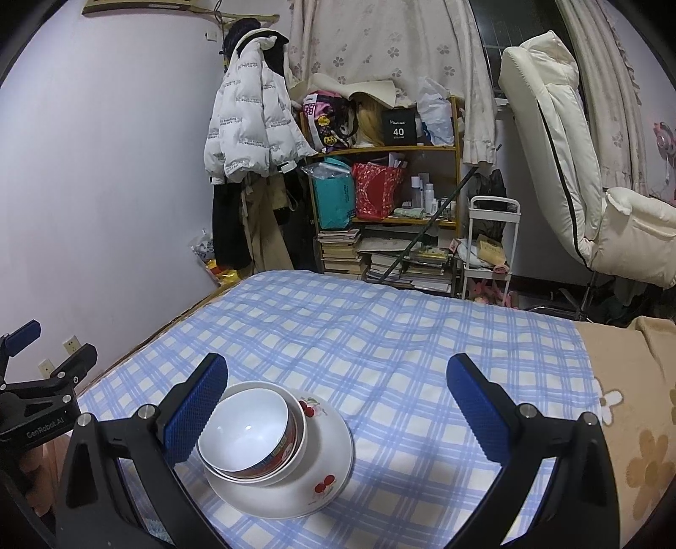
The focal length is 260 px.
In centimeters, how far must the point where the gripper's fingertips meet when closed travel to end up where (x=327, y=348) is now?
31.5

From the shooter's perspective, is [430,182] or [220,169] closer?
[220,169]

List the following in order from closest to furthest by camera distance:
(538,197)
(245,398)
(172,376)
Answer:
(245,398)
(172,376)
(538,197)

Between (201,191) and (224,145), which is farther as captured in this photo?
(201,191)

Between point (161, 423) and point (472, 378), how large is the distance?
0.342 feet

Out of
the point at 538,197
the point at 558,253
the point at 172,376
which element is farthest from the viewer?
the point at 558,253

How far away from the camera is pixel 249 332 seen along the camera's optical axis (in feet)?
1.621

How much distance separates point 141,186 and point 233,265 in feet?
2.130

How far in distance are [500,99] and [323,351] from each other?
1314 millimetres

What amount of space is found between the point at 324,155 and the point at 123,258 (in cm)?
107.8

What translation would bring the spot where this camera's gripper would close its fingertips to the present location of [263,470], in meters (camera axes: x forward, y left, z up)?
(0.056, 0.069, -0.138)

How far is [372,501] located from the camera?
20.9cm

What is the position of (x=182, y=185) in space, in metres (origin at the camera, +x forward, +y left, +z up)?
(1.133, 0.818, 0.498)

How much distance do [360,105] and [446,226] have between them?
26.28 inches

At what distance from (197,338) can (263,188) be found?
898 mm

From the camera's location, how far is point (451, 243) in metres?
1.011

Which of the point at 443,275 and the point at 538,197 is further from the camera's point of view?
the point at 443,275

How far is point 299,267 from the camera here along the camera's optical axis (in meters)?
1.397

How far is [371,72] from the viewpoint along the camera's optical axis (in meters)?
1.009

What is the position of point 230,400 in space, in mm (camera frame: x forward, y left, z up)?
(266, 127, -142)

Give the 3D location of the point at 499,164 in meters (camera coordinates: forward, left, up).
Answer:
(1.005, -0.791, 0.568)

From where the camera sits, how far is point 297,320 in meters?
0.531

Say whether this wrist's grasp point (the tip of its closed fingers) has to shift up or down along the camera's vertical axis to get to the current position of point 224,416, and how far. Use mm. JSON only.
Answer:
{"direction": "down", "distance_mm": 122}

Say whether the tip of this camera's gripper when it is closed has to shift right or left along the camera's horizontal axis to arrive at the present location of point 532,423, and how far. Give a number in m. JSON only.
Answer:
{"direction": "right", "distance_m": 0.057}

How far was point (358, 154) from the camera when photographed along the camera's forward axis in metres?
1.072

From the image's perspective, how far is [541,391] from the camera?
0.273m

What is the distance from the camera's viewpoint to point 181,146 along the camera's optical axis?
3.508 feet
